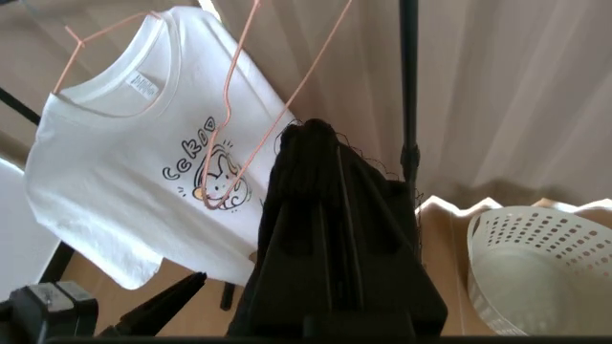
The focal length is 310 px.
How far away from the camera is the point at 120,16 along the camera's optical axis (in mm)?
647

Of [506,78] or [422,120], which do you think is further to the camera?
[422,120]

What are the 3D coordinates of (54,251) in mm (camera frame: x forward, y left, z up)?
(1611, 1308, -417)

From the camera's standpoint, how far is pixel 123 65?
1.588 feet

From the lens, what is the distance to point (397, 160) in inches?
40.41

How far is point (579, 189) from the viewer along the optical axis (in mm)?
1065

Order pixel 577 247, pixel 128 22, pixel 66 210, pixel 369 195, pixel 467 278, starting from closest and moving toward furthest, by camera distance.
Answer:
pixel 369 195 → pixel 66 210 → pixel 128 22 → pixel 577 247 → pixel 467 278

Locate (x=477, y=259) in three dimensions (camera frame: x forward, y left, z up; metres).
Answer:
(1.122, -0.623, -0.316)

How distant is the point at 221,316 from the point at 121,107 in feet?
3.503

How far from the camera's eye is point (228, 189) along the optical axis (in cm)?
73.8

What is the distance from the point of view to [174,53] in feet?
1.755

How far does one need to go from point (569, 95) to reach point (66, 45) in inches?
47.47

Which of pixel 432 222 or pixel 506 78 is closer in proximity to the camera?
pixel 506 78

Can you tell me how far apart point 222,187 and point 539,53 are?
727 millimetres

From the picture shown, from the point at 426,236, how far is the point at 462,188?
0.247 m

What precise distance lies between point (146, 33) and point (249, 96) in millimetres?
241

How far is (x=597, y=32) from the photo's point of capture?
0.597 m

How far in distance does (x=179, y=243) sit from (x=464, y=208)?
1105mm

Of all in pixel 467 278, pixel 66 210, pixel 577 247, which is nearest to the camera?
pixel 66 210

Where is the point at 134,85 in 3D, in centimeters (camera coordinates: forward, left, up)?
(49.8, 27.4, 13.9)

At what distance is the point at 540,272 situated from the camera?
1097 millimetres

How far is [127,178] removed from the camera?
55.0 centimetres
